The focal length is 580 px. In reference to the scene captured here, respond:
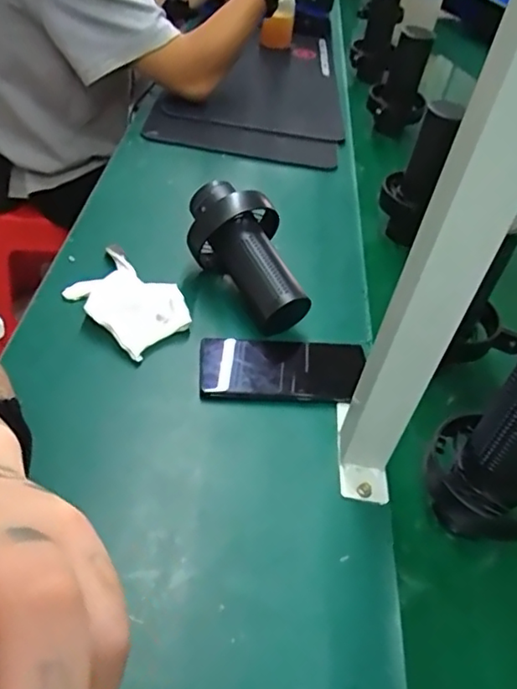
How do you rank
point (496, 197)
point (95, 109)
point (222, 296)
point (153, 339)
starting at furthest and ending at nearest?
point (95, 109) → point (222, 296) → point (153, 339) → point (496, 197)

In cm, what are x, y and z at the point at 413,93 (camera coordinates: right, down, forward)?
(24.6, -39.8, 91.9)

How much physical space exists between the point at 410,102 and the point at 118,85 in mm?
478

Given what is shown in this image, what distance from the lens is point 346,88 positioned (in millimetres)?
1066

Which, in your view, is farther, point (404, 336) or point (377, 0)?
point (377, 0)

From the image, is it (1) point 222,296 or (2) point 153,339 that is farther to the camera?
(1) point 222,296

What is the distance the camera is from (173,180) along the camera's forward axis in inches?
30.98

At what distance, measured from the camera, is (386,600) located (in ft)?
1.351

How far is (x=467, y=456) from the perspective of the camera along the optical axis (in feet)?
1.496

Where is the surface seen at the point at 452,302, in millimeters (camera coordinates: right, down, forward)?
(128, -28, 384)

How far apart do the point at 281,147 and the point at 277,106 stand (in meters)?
0.152

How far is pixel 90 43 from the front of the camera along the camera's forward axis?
0.816 metres

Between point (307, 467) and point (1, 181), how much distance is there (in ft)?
3.092

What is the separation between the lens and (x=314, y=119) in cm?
95.3

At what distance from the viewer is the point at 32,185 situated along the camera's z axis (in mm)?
1052

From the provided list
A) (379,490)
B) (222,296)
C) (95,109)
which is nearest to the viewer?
(379,490)

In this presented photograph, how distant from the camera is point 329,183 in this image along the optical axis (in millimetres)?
840

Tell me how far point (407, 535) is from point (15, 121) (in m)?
0.885

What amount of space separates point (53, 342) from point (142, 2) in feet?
1.794

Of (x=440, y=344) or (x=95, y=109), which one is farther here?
(x=95, y=109)

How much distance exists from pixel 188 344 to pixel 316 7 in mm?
891

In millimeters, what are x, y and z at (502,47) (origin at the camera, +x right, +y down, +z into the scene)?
(114, -138, 269)

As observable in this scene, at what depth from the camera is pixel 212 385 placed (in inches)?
20.98
